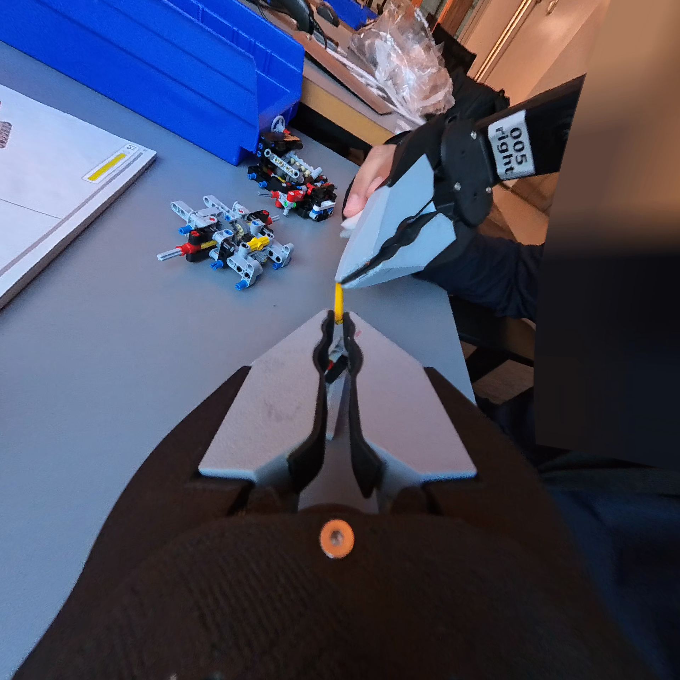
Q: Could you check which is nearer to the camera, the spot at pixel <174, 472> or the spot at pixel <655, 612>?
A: the spot at pixel <174, 472>
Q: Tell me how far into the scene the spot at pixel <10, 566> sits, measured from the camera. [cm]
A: 10.2 cm
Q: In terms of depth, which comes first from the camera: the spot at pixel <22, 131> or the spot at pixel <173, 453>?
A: the spot at pixel <173, 453>
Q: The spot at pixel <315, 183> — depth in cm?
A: 34.4 cm
